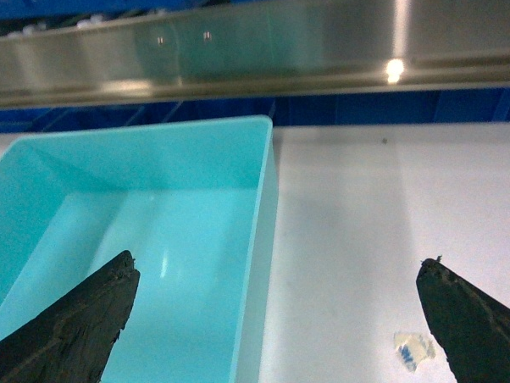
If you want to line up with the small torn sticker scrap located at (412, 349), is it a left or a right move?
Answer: Aligning the TCP with the small torn sticker scrap located at (412, 349) requires a shift to the right.
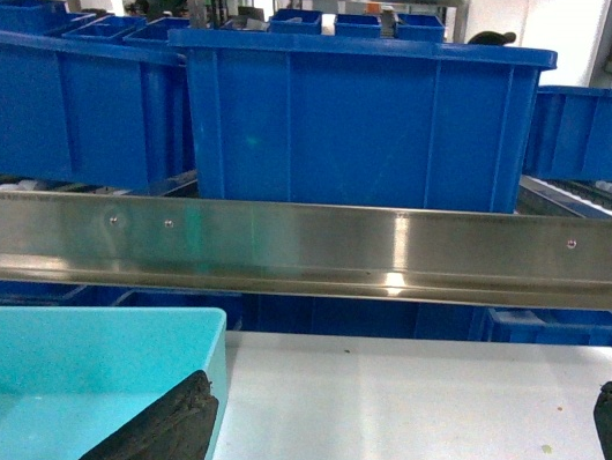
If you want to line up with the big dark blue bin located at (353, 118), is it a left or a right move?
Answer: Aligning the TCP with the big dark blue bin located at (353, 118) requires a shift to the left.
